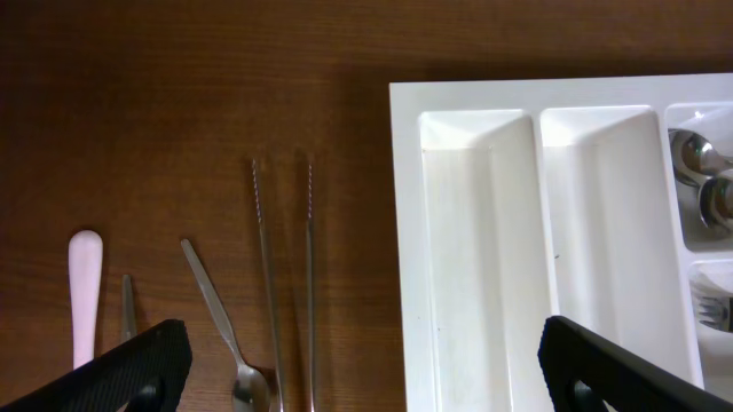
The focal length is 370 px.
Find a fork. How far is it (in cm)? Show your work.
Position in the image: (714, 313)
Opposite edges: (715, 298), (715, 329)
Span in the image = 329 − 298 = 31 px
True span ≈ 2.2 cm
Distance from the camera = focal length × true span ÷ span in the image = 370 × 2.2 ÷ 31 = 26.3 cm
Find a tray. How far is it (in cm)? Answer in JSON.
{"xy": [548, 227], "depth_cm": 22.7}
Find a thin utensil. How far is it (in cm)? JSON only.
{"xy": [255, 176], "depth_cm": 27.6}
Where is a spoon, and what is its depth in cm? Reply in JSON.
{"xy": [255, 390], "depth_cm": 25.6}
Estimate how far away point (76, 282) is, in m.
0.26
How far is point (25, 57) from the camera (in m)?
0.28
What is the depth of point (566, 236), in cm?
27.6
